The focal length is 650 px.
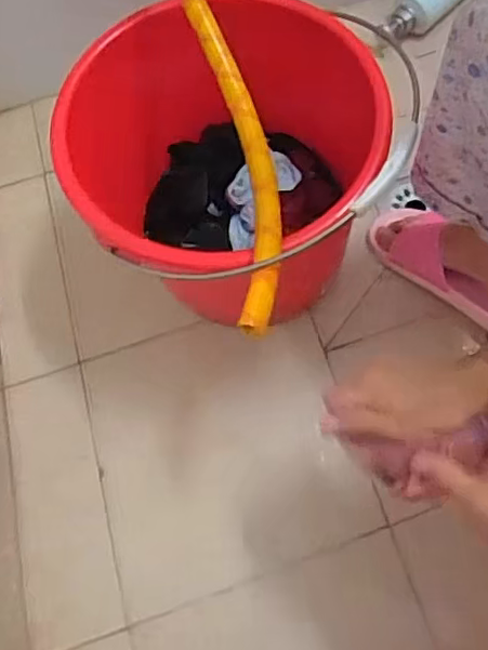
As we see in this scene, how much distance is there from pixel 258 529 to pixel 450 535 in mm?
214

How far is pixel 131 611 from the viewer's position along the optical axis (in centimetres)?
77.8

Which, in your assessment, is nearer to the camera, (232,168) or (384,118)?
(384,118)

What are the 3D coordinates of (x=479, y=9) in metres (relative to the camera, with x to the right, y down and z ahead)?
(0.161, -0.214, 0.404)

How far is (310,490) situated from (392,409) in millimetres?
307

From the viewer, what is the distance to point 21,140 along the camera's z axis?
988 mm

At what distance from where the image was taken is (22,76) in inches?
38.46

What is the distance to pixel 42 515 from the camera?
824 mm

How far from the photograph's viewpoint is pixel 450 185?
0.65m

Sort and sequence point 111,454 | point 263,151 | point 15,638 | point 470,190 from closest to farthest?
point 263,151
point 470,190
point 15,638
point 111,454

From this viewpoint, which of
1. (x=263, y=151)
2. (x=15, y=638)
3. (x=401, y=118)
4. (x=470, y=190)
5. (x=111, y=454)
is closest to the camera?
(x=263, y=151)

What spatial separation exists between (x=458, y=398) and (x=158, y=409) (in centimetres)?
43.6

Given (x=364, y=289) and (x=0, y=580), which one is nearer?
(x=0, y=580)

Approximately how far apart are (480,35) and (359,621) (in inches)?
24.29

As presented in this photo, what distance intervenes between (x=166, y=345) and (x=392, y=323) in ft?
0.96

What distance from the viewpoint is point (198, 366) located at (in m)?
0.86

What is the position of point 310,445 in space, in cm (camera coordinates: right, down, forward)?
(7.9, 13.4, 80.2)

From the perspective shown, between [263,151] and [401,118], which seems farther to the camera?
[401,118]

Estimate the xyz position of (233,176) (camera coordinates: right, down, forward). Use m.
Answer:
(-0.014, -0.190, 0.812)

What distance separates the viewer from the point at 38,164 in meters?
0.98

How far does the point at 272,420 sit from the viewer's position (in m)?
0.82

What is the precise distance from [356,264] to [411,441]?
0.40 meters

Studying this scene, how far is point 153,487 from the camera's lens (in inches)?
32.04
